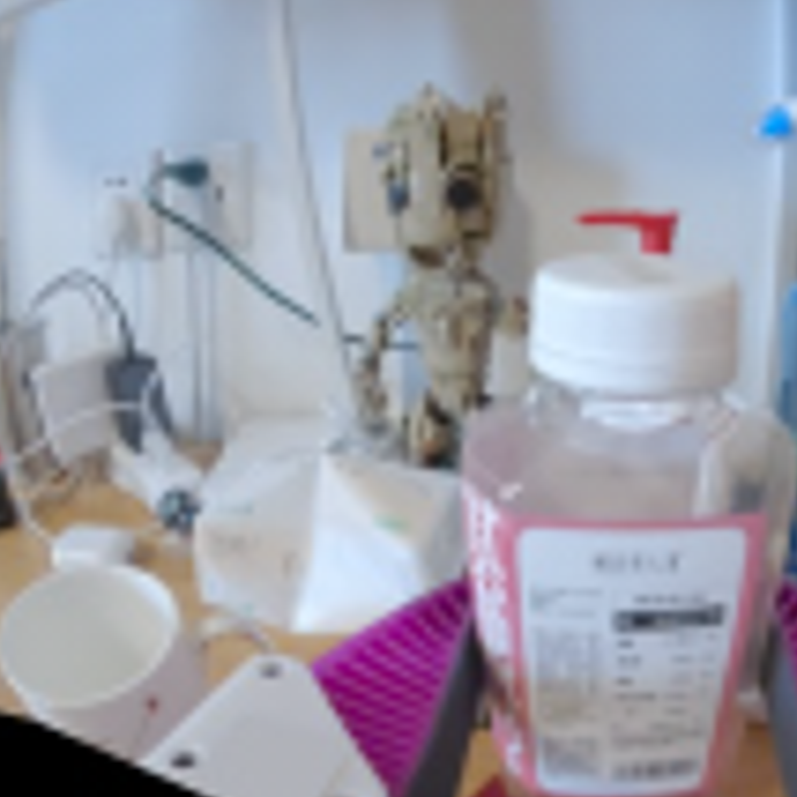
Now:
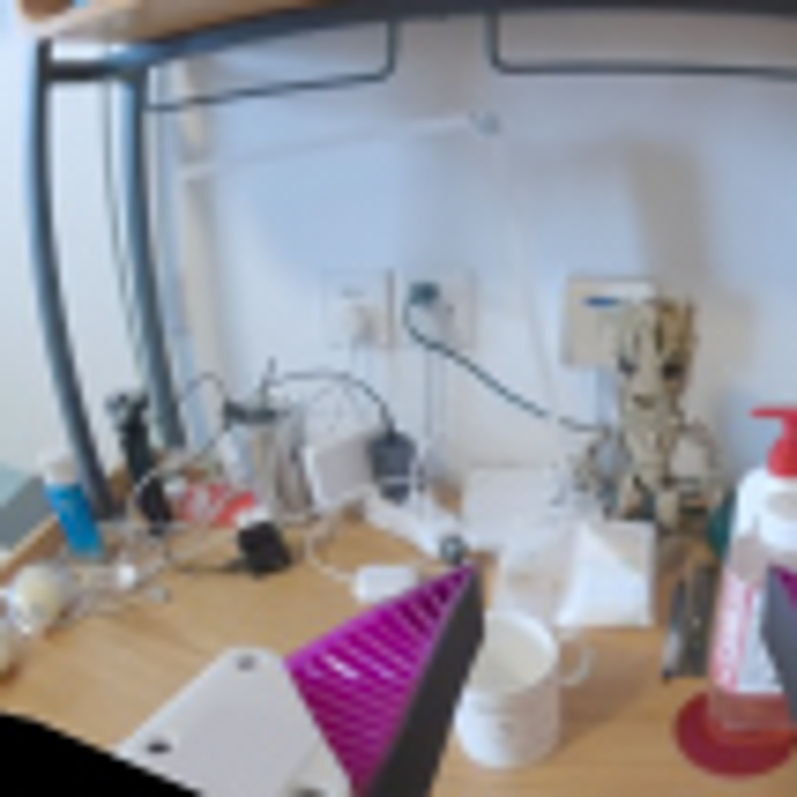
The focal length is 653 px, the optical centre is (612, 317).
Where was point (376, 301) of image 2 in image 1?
[140, 191]
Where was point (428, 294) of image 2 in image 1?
[195, 173]
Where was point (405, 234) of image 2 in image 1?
[179, 101]
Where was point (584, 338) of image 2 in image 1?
[369, 210]
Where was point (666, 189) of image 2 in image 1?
[498, 18]
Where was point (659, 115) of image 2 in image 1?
out of view
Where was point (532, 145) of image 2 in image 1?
out of view
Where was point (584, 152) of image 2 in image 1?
out of view
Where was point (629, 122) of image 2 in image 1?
out of view
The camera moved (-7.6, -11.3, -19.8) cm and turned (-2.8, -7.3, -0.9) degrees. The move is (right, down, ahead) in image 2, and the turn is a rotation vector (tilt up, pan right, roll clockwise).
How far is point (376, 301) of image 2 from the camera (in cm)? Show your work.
Same point in image 1: (140, 191)
Lens distortion: too large to triangulate
Estimated depth ≈ 65.5 cm
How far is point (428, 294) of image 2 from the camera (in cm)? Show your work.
Same point in image 1: (195, 173)
Lens distortion: too large to triangulate
Estimated depth ≈ 64.1 cm
